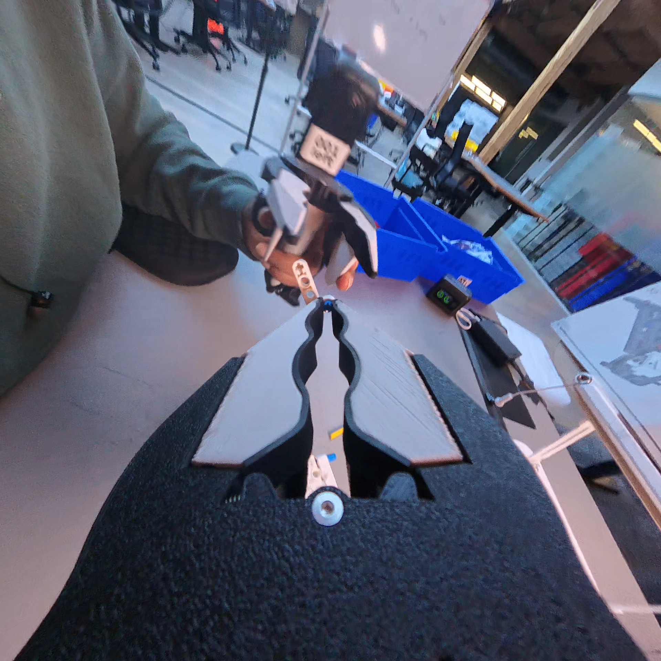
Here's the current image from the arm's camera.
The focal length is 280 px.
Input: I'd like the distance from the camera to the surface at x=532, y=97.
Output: 4.12 m
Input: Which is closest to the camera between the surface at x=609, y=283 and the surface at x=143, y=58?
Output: The surface at x=143, y=58
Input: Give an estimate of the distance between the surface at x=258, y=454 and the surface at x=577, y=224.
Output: 6.20 m
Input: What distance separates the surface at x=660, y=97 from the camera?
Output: 3.80 m
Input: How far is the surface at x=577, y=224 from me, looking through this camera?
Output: 4.47 m
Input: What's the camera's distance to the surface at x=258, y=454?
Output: 0.06 m
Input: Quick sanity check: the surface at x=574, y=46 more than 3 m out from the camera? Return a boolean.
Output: True
